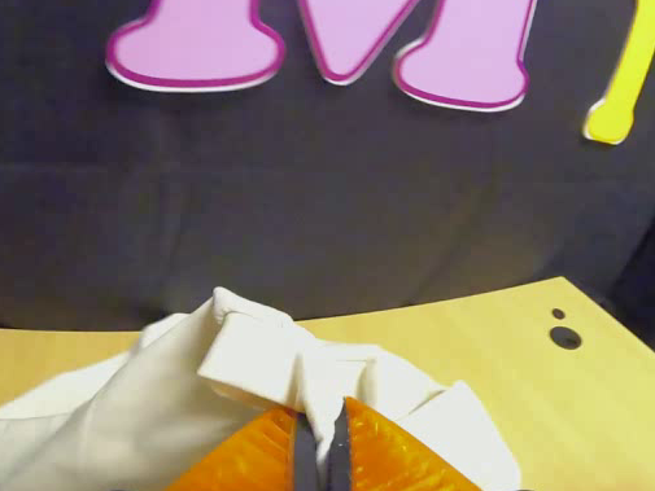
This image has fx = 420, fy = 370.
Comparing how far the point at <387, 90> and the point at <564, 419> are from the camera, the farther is the point at <564, 419>.
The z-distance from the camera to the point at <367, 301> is 50.3 cm.
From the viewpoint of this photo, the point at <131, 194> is 30.2 cm away.
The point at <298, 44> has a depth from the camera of 25.4 cm.
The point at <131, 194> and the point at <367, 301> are 31.2 cm apart.
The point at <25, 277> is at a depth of 32.4 cm.
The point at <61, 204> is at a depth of 28.5 cm.
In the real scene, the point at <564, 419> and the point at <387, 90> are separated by 47.0 cm, point to point.
